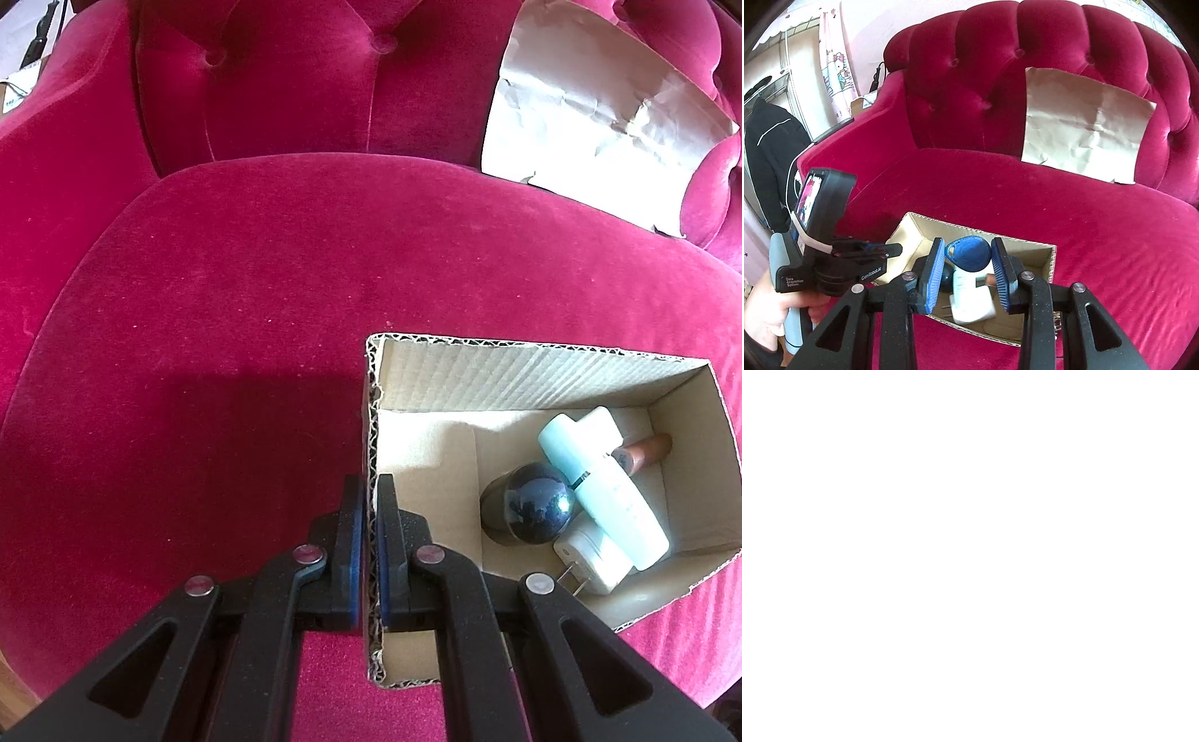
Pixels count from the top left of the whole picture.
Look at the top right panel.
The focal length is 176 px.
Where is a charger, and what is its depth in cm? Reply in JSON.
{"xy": [972, 301], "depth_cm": 18.5}
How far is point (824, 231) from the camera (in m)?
0.101
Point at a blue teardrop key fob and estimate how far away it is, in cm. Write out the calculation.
Pixel: (970, 255)
Opposite edges: (956, 239), (985, 268)
Apparent size = √((985 - 956)² + (268 - 239)²) = 41 px
True size ≈ 2.7 cm
Depth = focal length · true size / apparent size = 176 · 2.7 / 41 = 11.6 cm
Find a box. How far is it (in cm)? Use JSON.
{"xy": [912, 236], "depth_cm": 26.8}
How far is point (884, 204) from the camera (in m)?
0.381
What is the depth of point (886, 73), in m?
0.528
